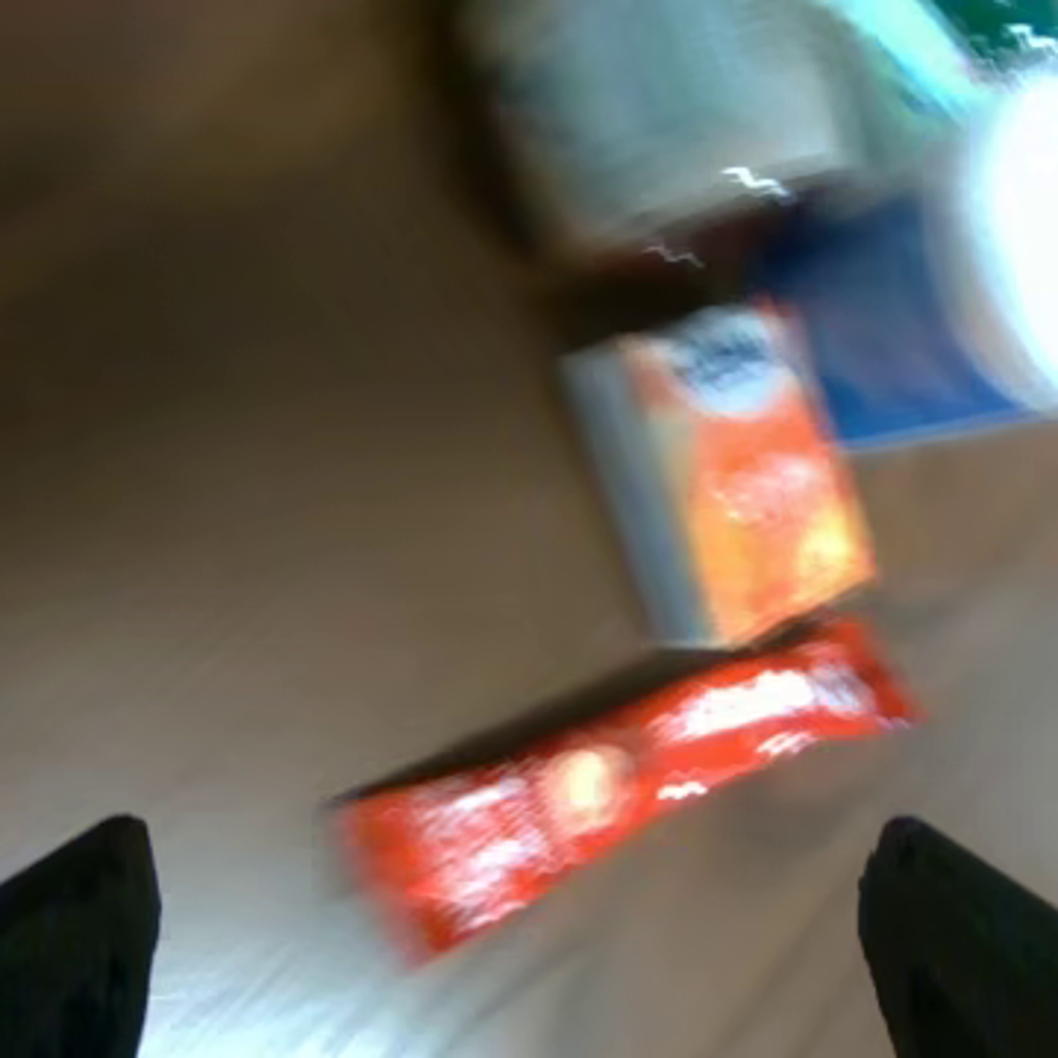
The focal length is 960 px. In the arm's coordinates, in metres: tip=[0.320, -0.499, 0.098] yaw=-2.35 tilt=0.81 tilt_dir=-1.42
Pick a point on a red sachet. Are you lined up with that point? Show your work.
Red sachet: pixel (471, 839)
Where the gripper would land if lowered vertically: (221, 781)
Gap right in the picture ≈ 0.049 m
Gap up in the picture ≈ -0.012 m
Picture right, in the arm's axes = (cos(yaw), sin(yaw)) = (cos(-2.35), sin(-2.35)) = (-0.703, -0.711)
Picture up, in the arm's axes = (-sin(yaw), cos(yaw)) = (0.711, -0.703)
Move = gap right * picture right + gap up * picture up = 0.049 * (-0.703, -0.711) + (-0.012) * (0.711, -0.703) = (-0.043, -0.026) m
Goal = tip + move = (0.320, -0.499) + (-0.043, -0.026) = (0.277, -0.525) m
Length of the move = sqrt((-0.043)^2 + (-0.026)^2) = 0.050 m
Lined up (within 0.02 m)? 0.050 >= 0.02, so no
